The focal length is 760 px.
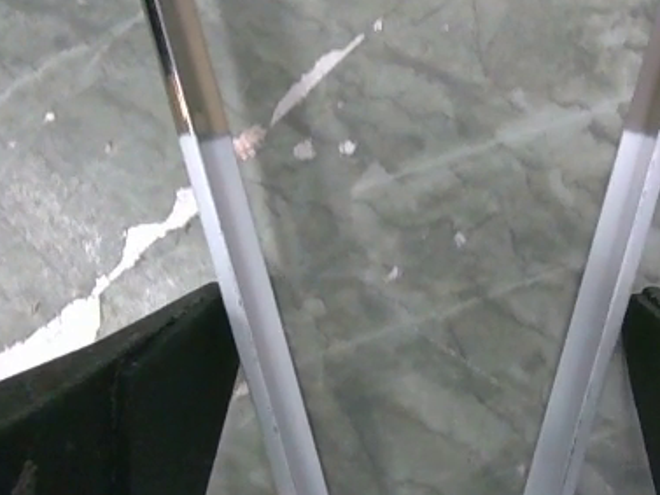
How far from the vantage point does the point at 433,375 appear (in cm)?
15.4

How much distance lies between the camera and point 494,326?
0.151 meters

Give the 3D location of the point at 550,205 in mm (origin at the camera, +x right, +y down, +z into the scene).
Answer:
(44, -8, 146)

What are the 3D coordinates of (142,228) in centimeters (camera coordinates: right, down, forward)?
(-3.7, -0.4, 16.2)

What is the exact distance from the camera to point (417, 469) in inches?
6.15

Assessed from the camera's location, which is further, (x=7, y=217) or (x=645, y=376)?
(x=7, y=217)

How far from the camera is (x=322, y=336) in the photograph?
0.157 meters

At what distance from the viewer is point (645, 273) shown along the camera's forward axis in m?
0.144

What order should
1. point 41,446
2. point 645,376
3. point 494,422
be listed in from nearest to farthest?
point 41,446
point 645,376
point 494,422

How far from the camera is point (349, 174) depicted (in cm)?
15.3

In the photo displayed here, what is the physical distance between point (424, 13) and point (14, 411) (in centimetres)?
10.0

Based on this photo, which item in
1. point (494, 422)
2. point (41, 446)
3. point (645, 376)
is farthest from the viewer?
point (494, 422)

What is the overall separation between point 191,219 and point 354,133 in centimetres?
3.7

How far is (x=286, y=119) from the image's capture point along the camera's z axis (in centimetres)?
15.5

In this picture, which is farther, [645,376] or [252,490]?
[252,490]

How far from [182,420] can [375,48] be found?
0.077 metres

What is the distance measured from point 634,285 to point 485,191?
35 millimetres

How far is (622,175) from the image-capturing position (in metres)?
0.143

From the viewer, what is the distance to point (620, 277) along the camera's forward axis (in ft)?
0.475

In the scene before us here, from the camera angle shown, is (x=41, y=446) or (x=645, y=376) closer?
(x=41, y=446)

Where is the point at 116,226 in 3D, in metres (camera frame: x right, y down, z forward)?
(-0.042, -0.005, 0.163)

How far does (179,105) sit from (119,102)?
0.012 metres

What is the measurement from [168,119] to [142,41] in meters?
0.017
